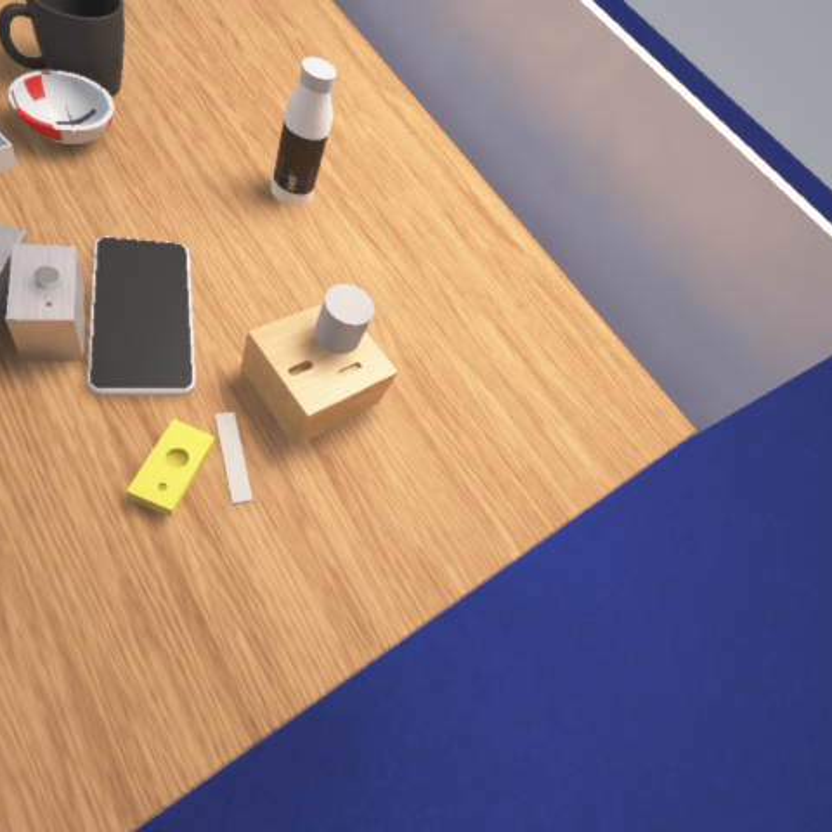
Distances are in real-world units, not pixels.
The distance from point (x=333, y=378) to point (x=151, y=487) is 6 inches.
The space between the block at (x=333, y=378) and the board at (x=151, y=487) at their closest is 2 inches.
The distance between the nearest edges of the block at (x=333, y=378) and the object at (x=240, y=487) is 1 inch.
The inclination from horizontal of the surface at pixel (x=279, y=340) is 0 degrees.
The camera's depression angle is 53 degrees.
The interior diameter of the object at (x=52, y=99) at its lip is 3 inches.
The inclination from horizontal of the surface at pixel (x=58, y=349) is 90 degrees.
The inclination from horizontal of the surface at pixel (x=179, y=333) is 0 degrees.
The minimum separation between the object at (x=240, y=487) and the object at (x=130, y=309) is 1 inch.
